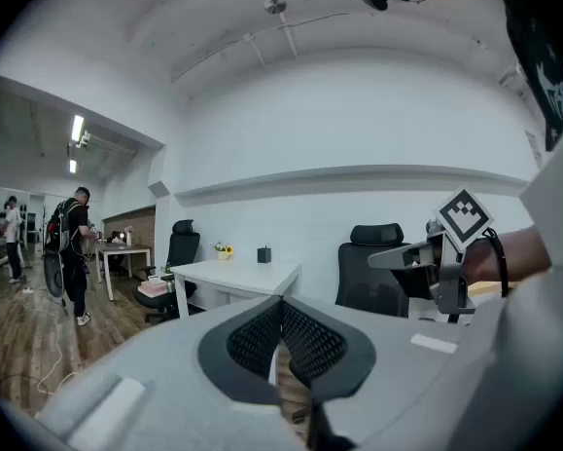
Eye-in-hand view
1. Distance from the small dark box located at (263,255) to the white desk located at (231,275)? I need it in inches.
15.3 inches
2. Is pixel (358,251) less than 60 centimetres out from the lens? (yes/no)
no
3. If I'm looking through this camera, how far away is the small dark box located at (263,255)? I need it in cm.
118.2 centimetres
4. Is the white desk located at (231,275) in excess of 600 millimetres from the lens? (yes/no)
yes
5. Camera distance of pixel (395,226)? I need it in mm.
868 millimetres
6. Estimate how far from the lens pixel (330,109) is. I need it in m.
1.037 metres
